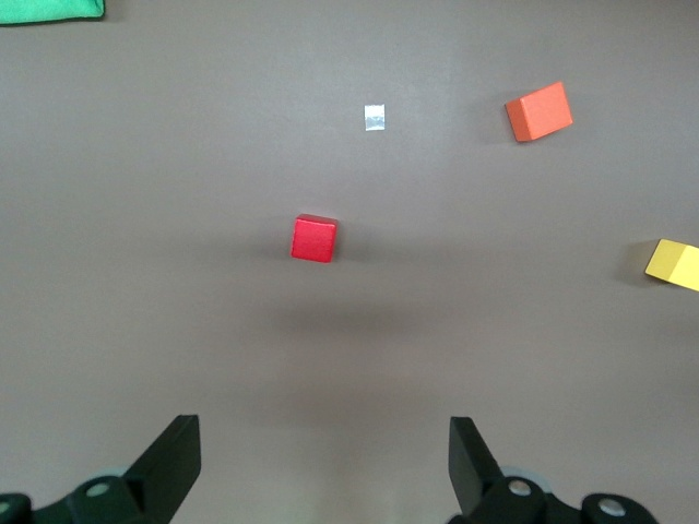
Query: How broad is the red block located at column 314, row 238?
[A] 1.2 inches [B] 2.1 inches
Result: B
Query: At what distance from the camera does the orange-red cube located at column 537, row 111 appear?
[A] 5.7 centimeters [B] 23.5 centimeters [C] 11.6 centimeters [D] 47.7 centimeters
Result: D
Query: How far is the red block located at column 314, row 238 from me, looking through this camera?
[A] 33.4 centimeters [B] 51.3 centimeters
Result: B
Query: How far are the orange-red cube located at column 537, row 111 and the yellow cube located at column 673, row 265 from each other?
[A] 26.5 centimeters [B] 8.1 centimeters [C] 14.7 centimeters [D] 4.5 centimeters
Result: A
